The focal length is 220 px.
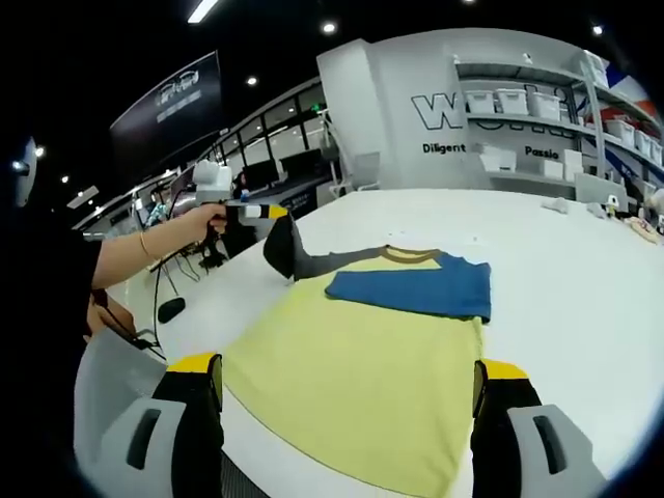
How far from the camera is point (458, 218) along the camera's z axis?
60.8 centimetres

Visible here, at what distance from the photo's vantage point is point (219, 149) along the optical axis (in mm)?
4655

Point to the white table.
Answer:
(581,280)

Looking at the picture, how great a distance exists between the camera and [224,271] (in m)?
0.61

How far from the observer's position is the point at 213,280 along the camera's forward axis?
57.4 cm

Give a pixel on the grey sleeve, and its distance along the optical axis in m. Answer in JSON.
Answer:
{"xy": [301, 259], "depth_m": 0.458}

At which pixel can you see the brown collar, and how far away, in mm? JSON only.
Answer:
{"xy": [408, 252], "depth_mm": 473}

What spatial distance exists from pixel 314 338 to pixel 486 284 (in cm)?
28.8

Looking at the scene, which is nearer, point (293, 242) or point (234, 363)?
point (234, 363)

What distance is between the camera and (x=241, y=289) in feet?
1.60

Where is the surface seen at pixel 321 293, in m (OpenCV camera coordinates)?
(-0.043, 0.063, 0.407)

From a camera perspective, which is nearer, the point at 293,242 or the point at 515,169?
the point at 293,242

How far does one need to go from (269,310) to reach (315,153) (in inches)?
132.42

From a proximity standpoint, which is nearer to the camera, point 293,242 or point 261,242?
point 293,242

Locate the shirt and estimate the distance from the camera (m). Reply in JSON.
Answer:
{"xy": [363, 368], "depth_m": 0.245}

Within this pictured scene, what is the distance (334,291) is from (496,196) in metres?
0.83

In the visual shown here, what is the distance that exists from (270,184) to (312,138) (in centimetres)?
126.6

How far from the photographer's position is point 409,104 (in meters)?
2.06

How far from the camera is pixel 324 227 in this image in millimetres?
765

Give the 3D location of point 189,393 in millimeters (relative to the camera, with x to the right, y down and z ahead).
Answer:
(-63, 54, 59)

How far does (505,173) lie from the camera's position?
1461 millimetres
